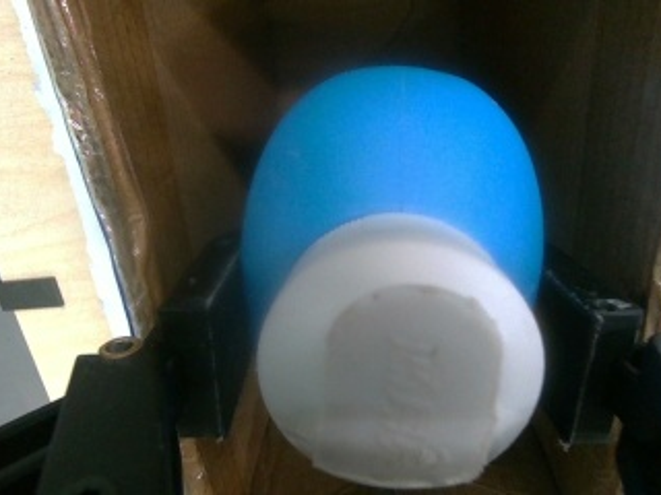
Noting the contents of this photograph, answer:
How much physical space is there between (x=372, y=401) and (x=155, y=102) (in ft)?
0.241

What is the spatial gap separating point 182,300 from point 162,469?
0.091 ft

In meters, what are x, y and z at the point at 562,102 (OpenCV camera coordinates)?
(0.058, -0.036, 0.111)

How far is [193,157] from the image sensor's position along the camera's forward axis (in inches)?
4.39

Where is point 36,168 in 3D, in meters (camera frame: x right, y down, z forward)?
(-0.170, -0.046, 0.258)

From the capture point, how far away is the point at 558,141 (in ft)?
0.374

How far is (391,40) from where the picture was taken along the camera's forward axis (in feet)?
0.710

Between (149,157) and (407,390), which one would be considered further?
(149,157)

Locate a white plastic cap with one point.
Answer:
[401, 361]

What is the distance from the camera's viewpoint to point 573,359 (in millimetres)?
75

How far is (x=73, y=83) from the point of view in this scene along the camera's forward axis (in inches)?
2.75

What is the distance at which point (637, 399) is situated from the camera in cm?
6.9

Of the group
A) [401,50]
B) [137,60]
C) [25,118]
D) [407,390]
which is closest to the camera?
[407,390]

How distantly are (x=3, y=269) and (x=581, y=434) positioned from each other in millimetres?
327

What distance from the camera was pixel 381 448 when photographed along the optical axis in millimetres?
65

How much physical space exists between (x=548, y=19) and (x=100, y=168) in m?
0.122

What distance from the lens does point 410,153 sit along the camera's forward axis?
0.236 feet

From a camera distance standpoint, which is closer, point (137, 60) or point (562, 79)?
point (137, 60)
